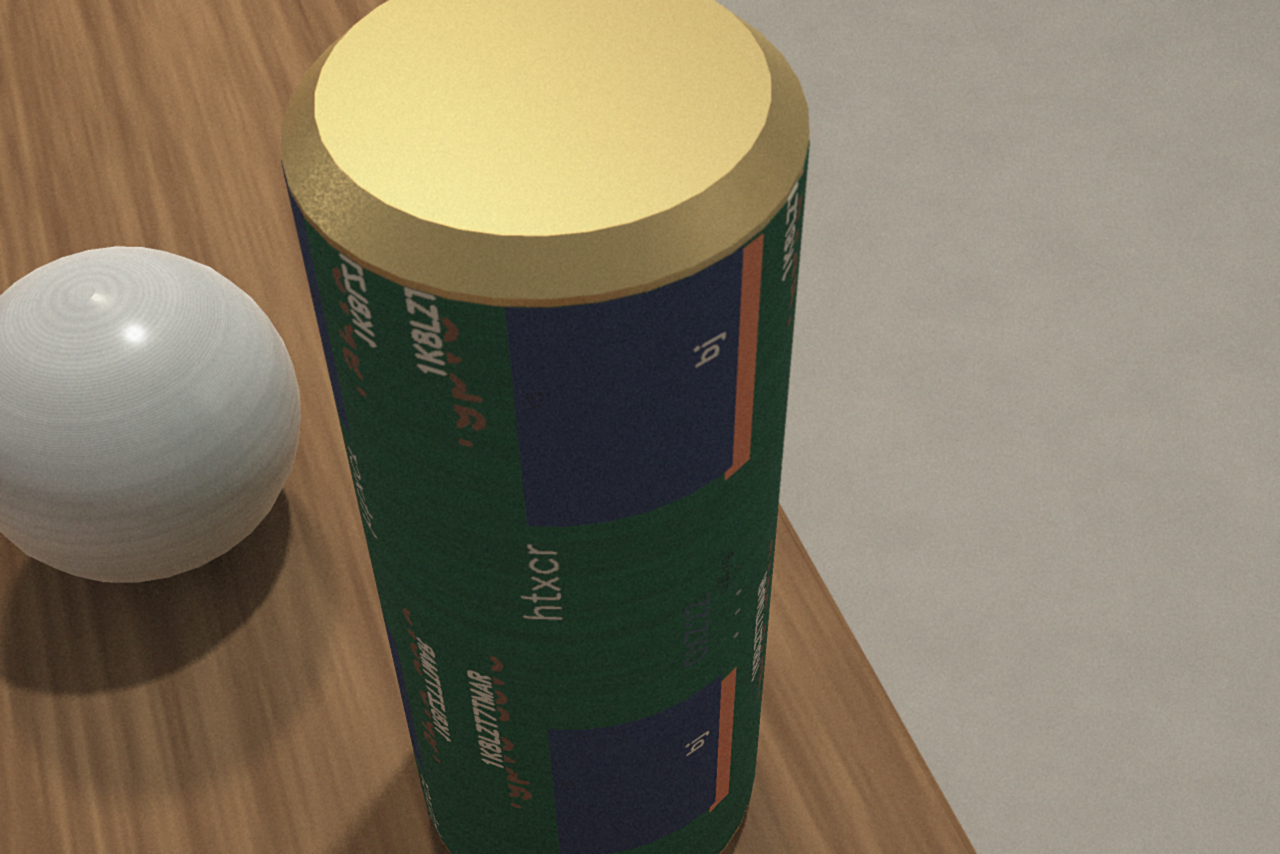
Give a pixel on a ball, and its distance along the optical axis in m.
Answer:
(139, 414), 0.246 m

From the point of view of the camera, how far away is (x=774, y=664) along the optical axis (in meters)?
0.271

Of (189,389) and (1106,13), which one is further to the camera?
(1106,13)

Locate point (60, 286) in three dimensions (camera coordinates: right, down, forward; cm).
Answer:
(-9.2, -2.2, 25.3)

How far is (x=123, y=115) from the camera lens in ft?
1.227

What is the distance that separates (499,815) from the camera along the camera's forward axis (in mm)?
219

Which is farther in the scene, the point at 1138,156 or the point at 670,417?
the point at 1138,156

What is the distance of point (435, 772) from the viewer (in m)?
0.225

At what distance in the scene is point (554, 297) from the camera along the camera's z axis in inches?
5.65

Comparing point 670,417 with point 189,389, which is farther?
point 189,389

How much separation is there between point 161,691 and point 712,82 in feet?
0.530

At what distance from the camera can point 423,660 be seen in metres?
0.200

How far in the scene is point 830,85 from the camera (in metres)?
1.374

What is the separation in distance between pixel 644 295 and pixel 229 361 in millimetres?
128

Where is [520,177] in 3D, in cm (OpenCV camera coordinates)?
(-1.1, -2.3, 14.9)

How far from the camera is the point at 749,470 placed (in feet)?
0.582

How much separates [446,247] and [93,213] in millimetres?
233

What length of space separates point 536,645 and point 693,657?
21mm
